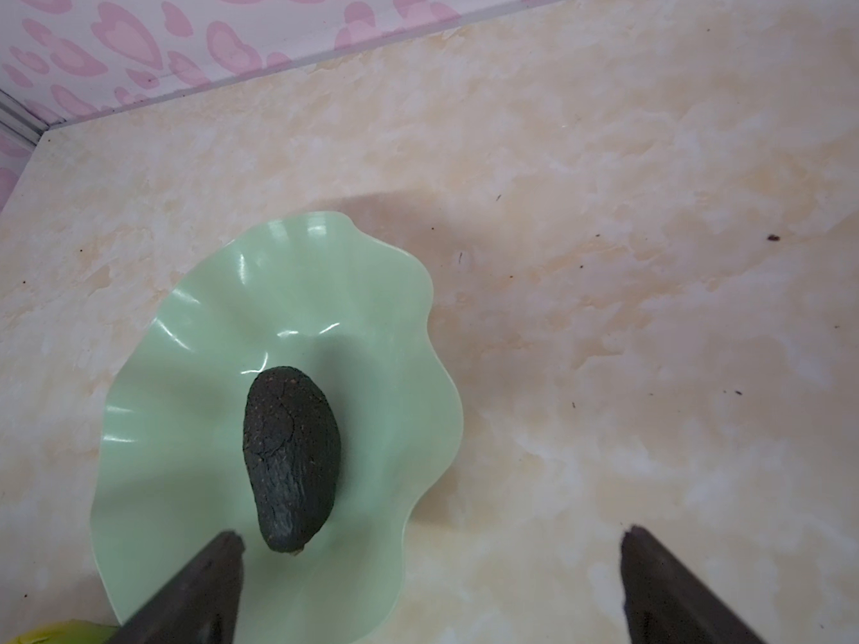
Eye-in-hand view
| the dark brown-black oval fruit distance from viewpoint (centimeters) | 22.7 |
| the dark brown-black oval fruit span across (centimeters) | 5.0 |
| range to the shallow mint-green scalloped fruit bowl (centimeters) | 29.0 |
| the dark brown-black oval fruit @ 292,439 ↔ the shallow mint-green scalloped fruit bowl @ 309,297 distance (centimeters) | 9.5 |
